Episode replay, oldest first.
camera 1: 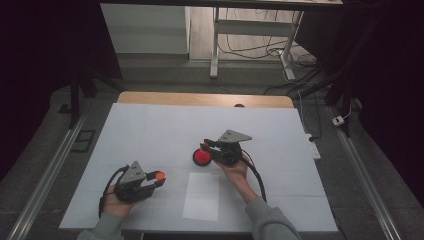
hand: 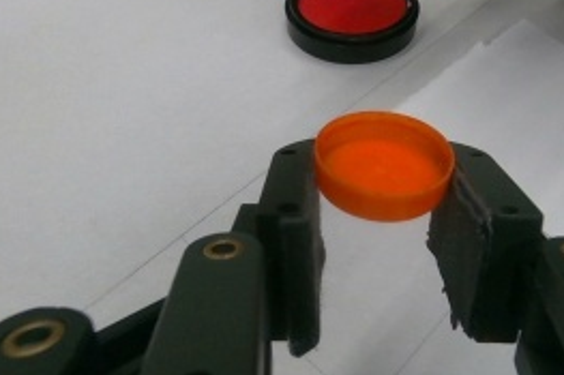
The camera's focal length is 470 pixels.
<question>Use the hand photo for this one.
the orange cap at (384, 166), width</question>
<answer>Looks like 32 mm.</answer>
